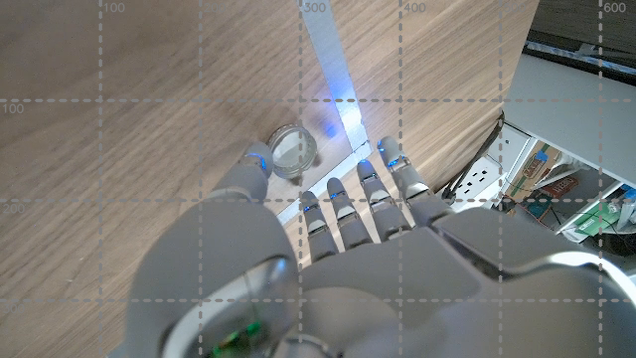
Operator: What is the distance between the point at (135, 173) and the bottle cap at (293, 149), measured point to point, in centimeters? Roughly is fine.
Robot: Approx. 10 centimeters
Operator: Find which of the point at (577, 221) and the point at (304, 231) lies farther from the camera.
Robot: The point at (577, 221)
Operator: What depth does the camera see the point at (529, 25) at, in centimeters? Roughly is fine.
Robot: Approx. 23 centimeters
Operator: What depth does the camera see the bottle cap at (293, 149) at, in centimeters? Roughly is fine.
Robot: Approx. 18 centimeters
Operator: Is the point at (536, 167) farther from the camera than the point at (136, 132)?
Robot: Yes
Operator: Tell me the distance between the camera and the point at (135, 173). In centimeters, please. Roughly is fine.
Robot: Approx. 14 centimeters
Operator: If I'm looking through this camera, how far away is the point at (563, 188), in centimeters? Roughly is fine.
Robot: Approx. 145 centimeters
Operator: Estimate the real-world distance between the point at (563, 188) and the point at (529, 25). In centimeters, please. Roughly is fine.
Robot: Approx. 186 centimeters
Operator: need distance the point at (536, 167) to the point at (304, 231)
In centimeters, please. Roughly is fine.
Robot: Approx. 156 centimeters
